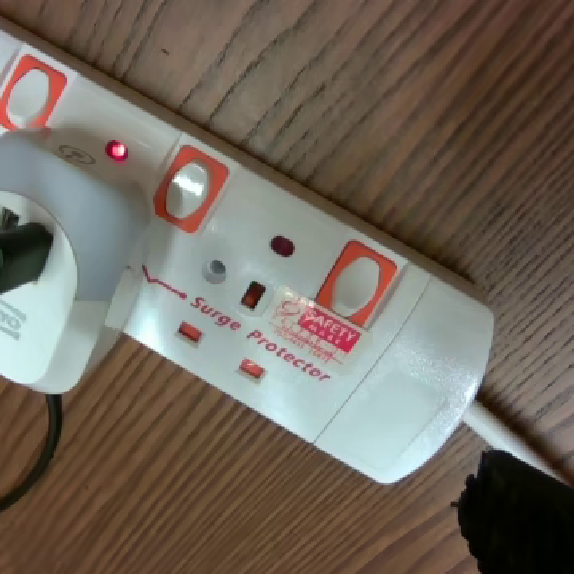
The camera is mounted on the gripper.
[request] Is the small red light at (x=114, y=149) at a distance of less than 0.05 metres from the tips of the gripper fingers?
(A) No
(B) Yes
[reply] (A) No
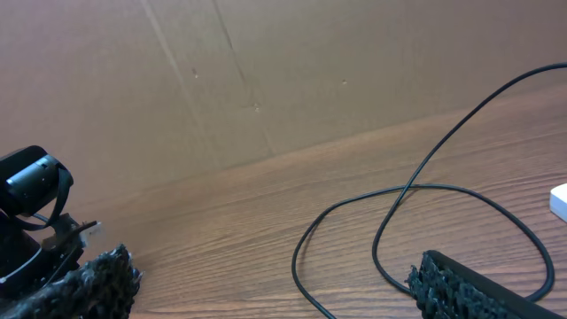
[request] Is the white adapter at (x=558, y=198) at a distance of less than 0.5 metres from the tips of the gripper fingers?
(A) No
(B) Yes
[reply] (B) Yes
